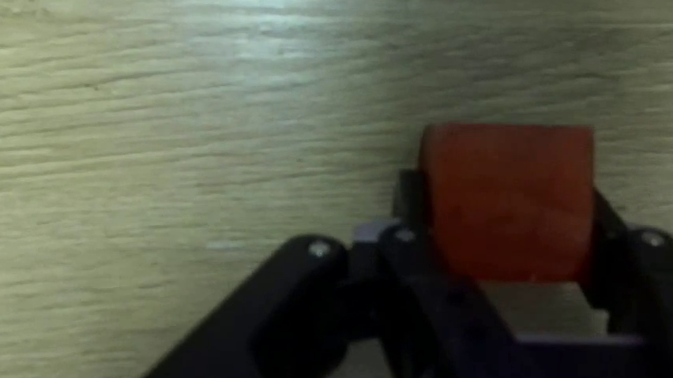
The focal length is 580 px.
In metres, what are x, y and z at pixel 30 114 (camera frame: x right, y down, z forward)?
(-0.091, -0.023, 0.178)

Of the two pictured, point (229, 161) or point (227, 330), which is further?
point (229, 161)

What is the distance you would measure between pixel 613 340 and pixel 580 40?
0.403ft

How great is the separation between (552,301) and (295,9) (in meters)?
0.124

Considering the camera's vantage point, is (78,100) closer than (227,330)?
No

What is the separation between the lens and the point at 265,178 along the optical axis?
0.599 ft

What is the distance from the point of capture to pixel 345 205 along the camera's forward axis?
0.605ft

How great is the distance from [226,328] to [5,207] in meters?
0.116

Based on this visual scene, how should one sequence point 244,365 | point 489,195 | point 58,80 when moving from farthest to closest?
point 58,80
point 489,195
point 244,365

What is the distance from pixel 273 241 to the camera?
18.3cm

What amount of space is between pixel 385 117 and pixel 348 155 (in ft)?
0.057

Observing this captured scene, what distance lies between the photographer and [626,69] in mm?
188

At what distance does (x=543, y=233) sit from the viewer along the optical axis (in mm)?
136

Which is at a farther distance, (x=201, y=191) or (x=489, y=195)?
(x=201, y=191)

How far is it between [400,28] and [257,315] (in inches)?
4.53

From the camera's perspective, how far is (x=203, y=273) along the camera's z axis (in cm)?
18.3

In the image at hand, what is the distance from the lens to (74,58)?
0.584 feet

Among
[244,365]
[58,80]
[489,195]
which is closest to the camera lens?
[244,365]

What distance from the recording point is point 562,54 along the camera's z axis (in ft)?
0.612

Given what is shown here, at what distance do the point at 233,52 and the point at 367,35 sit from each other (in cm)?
4.2

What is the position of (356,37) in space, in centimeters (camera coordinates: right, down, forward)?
(0.6, -4.8, 18.2)

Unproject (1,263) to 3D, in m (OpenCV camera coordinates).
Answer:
(-0.098, 0.022, 0.180)

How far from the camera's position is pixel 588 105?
0.188 meters
